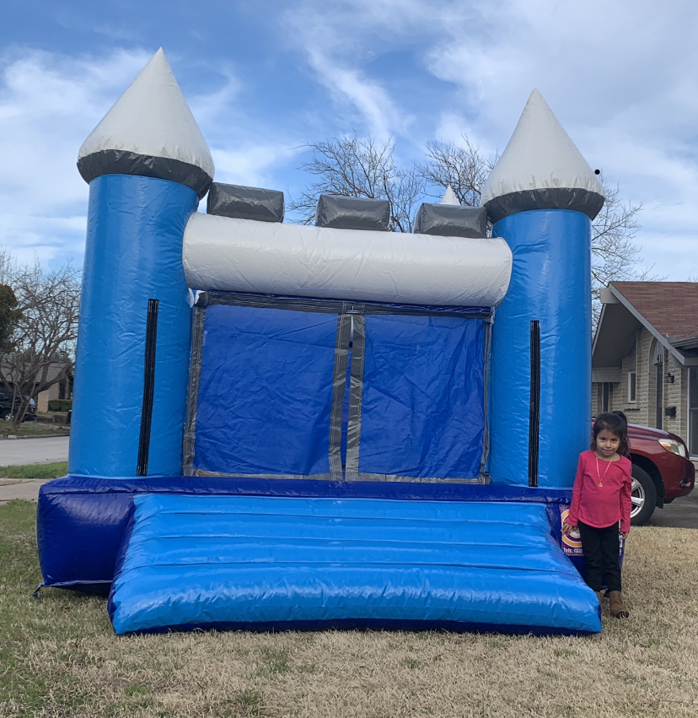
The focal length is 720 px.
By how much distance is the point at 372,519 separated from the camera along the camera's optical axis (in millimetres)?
3744

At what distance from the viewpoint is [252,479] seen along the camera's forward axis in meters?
4.05

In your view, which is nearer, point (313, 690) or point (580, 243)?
point (313, 690)

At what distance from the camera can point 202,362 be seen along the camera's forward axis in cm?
428

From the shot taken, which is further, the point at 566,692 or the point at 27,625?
the point at 27,625

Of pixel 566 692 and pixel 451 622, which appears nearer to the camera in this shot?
pixel 566 692

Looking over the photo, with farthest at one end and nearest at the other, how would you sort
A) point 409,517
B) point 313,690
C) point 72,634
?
point 409,517 > point 72,634 > point 313,690

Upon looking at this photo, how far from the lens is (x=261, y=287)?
4.21 metres

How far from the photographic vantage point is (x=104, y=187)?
13.3 feet

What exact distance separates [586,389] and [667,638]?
4.85 feet

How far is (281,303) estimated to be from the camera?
435 cm

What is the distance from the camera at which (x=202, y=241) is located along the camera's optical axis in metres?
4.08

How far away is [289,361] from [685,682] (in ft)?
8.49

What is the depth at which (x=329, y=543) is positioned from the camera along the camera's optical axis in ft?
11.4

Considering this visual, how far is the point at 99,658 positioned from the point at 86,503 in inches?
42.4

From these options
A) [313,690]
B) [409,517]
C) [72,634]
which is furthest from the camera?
[409,517]

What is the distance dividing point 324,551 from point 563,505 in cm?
145

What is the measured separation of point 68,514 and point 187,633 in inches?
39.2

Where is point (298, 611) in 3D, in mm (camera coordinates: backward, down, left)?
(-3135, 1091, 217)

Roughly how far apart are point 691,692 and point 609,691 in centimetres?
29

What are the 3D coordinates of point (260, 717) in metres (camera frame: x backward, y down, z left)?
(-2.30, 1.14, 0.28)

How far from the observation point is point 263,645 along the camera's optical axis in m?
2.99

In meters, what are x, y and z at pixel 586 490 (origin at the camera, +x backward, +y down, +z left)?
(-3.80, 0.69, -1.25)
